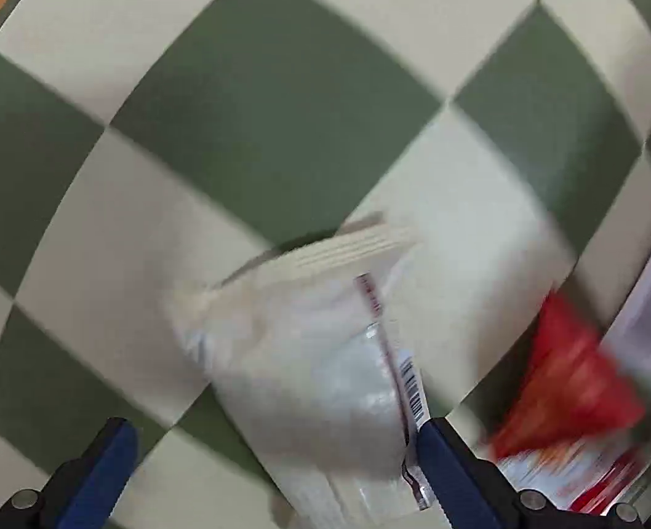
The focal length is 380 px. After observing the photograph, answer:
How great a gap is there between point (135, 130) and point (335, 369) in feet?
0.30

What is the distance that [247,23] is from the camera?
0.298 ft

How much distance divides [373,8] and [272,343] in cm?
10.5

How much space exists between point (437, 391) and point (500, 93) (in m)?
0.10

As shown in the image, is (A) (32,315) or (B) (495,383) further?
(B) (495,383)

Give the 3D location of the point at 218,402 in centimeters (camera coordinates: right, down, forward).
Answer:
(-3.4, 4.5, 11.3)

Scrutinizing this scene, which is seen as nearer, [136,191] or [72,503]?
[72,503]

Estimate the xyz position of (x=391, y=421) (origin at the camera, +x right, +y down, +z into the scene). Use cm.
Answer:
(2.3, 5.1, 11.6)

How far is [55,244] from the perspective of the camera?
3.73 inches

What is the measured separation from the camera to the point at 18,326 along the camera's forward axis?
97 millimetres

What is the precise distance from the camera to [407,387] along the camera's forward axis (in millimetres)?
115

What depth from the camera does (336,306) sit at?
0.11 m

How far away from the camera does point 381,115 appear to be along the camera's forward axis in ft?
0.33

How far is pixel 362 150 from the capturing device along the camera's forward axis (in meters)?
0.10

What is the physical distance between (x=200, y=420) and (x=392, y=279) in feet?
0.26

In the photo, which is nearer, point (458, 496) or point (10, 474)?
point (458, 496)

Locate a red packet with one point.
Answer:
(573,382)

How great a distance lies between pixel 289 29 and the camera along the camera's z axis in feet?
0.30

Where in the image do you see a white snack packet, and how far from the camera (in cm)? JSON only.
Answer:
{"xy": [320, 389], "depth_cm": 11.2}
